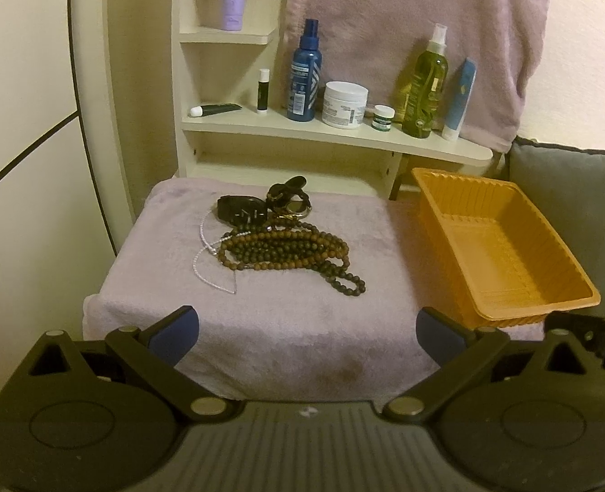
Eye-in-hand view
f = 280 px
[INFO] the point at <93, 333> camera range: 25.1 cm
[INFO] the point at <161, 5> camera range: 31.9 cm
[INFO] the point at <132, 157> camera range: 50.1 cm
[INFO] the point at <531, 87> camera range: 38.1 cm
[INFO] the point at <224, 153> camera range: 50.1 cm
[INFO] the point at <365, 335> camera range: 25.7 cm
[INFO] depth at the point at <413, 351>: 26.3 cm
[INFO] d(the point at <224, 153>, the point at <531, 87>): 59.2 cm
